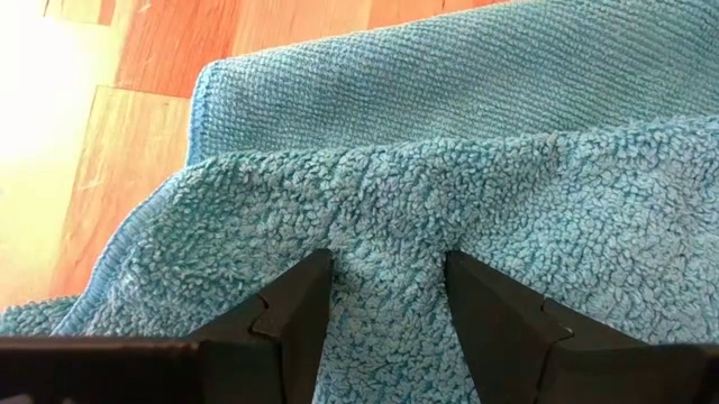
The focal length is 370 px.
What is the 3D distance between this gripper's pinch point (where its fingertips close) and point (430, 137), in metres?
0.042

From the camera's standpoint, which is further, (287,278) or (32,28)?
(32,28)

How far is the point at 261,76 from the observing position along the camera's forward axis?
0.362ft

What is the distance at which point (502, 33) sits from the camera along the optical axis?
4.41 inches

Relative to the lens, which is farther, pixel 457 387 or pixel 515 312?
pixel 457 387

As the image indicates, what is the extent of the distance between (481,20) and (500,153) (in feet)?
0.138

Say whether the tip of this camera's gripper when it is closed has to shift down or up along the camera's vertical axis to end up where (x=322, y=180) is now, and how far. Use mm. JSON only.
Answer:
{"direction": "up", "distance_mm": 26}

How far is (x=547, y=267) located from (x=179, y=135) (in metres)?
0.122

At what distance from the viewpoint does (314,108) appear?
112 millimetres

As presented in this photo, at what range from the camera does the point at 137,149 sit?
0.389 feet

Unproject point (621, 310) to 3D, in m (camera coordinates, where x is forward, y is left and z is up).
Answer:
(0.105, -0.076, -0.031)

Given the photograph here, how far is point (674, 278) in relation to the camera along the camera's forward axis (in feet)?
0.348

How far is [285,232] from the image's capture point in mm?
105

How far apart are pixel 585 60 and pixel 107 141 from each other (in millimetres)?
156

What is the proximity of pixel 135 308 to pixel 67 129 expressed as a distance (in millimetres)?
65

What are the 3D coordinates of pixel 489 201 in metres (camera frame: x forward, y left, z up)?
(0.108, -0.038, 0.001)

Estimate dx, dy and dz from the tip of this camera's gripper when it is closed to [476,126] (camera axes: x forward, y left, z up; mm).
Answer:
(5, -26, 44)

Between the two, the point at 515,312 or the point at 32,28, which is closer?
the point at 515,312

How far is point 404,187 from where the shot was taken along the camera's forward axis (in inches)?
4.09

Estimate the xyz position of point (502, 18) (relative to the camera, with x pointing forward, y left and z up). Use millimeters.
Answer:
(111, -43, 58)

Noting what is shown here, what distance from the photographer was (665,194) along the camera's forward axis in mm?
109

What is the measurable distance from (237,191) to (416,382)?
7.6cm

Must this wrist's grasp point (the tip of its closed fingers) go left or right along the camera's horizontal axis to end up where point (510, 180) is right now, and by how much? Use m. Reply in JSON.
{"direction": "right", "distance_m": 0.034}

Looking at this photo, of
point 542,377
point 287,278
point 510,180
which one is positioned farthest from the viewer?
point 510,180

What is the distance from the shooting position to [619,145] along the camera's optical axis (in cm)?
11.1

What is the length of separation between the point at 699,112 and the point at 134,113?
183 mm

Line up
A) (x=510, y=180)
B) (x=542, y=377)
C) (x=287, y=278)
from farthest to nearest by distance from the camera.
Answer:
(x=510, y=180) > (x=287, y=278) > (x=542, y=377)
